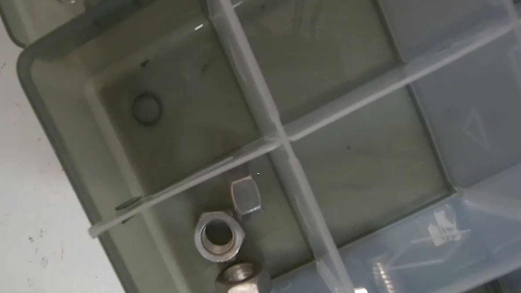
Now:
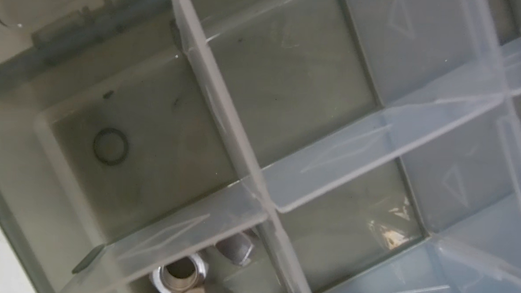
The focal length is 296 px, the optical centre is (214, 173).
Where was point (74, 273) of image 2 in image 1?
[116, 209]
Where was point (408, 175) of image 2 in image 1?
[431, 130]
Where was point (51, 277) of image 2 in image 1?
[99, 207]
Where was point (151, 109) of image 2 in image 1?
[182, 74]
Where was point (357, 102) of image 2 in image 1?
[378, 60]
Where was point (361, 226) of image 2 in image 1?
[384, 182]
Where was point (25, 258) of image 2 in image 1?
[78, 187]
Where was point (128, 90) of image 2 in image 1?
[162, 59]
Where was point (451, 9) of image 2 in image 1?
out of view
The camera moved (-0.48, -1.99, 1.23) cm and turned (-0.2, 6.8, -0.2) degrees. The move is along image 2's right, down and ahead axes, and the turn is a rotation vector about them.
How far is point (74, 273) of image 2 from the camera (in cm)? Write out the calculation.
Same point in image 1: (116, 209)
Lens distortion: small, but non-square pixels can throw off triangulation
Estimated depth ≈ 10.7 cm
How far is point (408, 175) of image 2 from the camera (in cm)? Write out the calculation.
Same point in image 1: (431, 130)
Lens distortion: small
Without the rotation = (431, 130) rotated by (0.2, -6.8, 0.2) degrees = (381, 133)
Parallax in y = 133 - 175 = -42 px
Pixels from centre = 133 - 173 = -40 px
Depth = (focal length × move down - pixels from centre × move ahead) / parallax = (296 × (-1.99) - (-40) × 1.23) / (-42) = (-589.04 - (-49.2)) / (-42) = -539.84 / (-42) = 12.9 cm
